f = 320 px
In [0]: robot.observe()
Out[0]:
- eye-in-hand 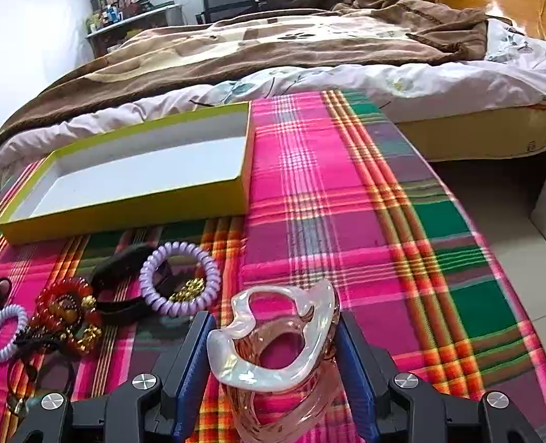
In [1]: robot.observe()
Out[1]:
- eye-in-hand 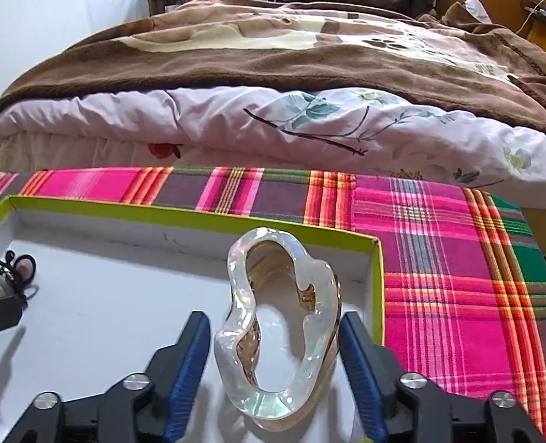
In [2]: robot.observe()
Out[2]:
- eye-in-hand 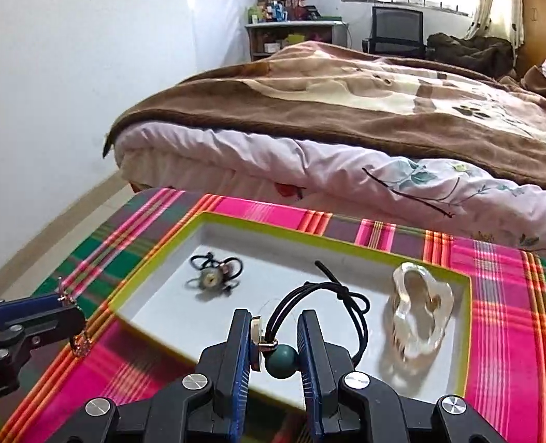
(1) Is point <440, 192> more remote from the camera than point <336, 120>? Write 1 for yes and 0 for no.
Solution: 0
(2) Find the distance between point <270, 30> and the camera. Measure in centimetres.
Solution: About 232.6 centimetres.
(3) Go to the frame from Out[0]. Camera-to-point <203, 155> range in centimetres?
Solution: 31.8 centimetres or so.
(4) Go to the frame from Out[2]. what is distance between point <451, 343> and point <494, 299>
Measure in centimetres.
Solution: Just about 8.0 centimetres.
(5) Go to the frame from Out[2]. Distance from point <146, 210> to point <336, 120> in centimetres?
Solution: Roughly 51.1 centimetres.
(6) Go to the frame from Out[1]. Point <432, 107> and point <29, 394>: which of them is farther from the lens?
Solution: Farther: point <432, 107>
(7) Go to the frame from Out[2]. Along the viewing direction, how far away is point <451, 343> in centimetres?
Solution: It's about 21.8 centimetres away.
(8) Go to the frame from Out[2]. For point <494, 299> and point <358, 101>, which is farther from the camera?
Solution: Point <358, 101> lies farther out.
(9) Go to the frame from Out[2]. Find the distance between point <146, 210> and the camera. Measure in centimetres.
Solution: Roughly 41.2 centimetres from the viewpoint.
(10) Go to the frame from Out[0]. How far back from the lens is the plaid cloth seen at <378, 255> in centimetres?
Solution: 19.6 centimetres from the camera.
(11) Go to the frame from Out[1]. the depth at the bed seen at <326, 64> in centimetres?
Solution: Approximately 61.7 centimetres.
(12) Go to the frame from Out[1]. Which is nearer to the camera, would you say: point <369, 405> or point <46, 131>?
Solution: Point <369, 405> is nearer the lens.
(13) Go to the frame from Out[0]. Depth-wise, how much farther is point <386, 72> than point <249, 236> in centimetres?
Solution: Depth difference is 42.5 centimetres.
